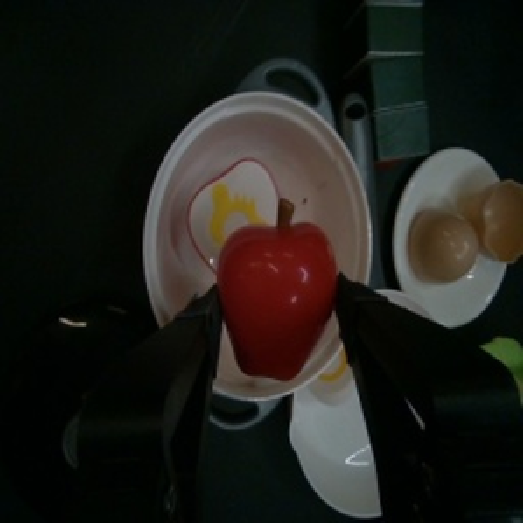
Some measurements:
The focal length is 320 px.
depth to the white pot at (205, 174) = 181 mm
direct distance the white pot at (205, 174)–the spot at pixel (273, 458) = 150 mm
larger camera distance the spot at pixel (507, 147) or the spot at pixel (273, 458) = the spot at pixel (507, 147)
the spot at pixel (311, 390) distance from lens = 218 mm
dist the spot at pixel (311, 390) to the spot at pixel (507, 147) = 217 mm
